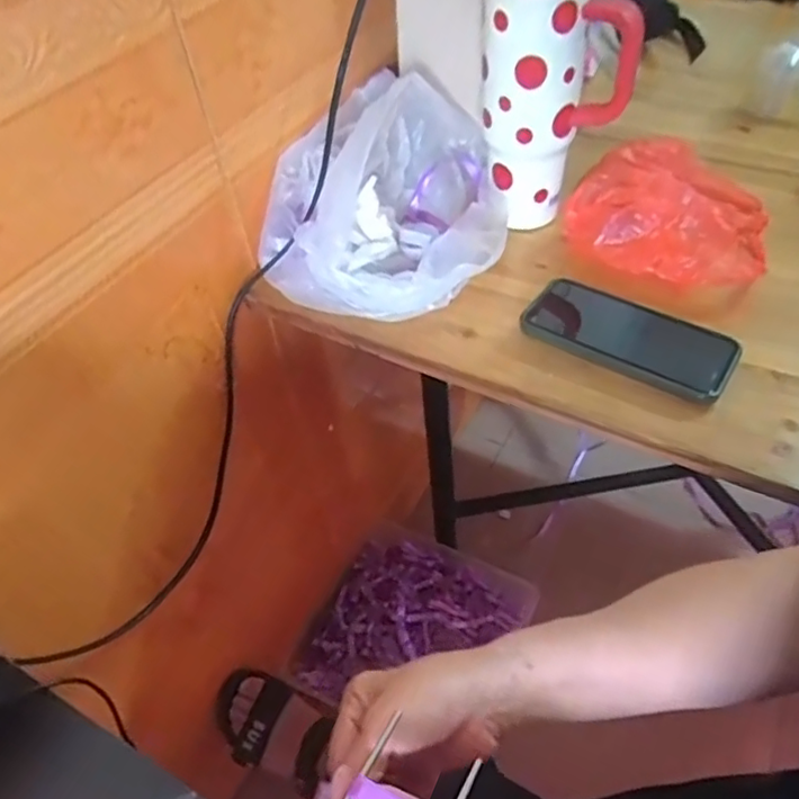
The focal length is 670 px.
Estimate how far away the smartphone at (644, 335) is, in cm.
53.2
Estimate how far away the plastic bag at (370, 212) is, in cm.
60.9
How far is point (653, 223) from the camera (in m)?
0.59
